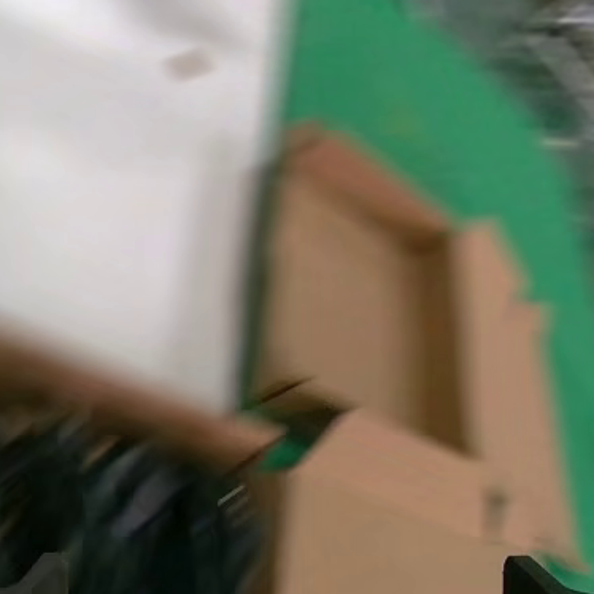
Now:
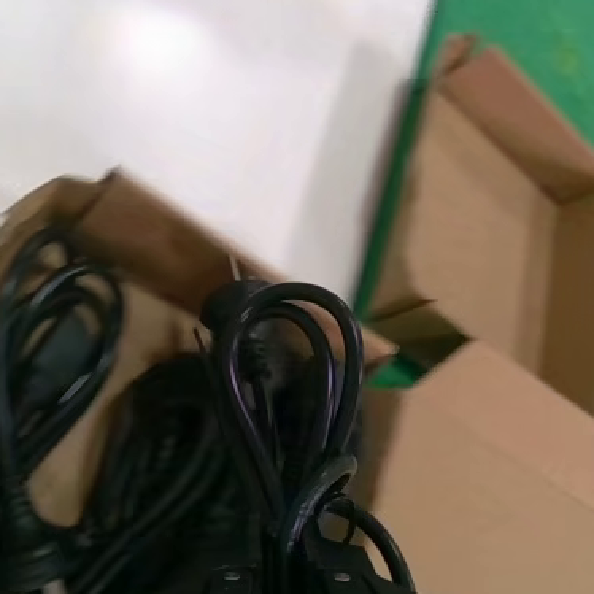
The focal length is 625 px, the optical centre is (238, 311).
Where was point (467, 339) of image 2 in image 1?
[347, 408]
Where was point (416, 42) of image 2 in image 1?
[265, 128]
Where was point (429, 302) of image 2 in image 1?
[303, 383]
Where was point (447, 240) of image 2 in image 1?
[317, 311]
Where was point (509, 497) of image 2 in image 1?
[403, 552]
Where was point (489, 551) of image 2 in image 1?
out of view
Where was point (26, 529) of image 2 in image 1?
out of view
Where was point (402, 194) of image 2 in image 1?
[268, 279]
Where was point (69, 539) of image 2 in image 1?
out of view
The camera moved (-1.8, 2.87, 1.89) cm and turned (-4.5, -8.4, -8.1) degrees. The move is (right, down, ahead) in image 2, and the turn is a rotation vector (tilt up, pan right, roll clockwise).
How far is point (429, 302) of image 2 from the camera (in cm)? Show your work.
In image 1: (303, 383)
Lens distortion: small
With the camera's turn undone = (303, 383) rotated by (4.5, 8.4, 8.1) degrees = (389, 350)
Parallax in y = 350 − 302 = 48 px
Pixels from centre = 350 − 311 = 39 px
Depth = (focal length × move down − pixels from centre × move ahead) / parallax = (625 × 2.87 − 39 × 1.89) / 48 = (1793.75 − 73.71) / 48 = 1720.04 / 48 = 35.8 cm
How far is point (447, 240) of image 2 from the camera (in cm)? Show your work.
In image 1: (317, 311)
Lens distortion: small
With the camera's turn undone = (317, 311) rotated by (4.5, 8.4, 8.1) degrees = (415, 279)
Parallax in y = 279 − 240 = 39 px
Pixels from centre = 279 − 311 = -32 px
Depth = (focal length × move down − pixels from centre × move ahead) / parallax = (625 × 2.87 − (-32) × 1.89) / 39 = (1793.75 − (-60.48)) / 39 = 1854.23 / 39 = 47.5 cm
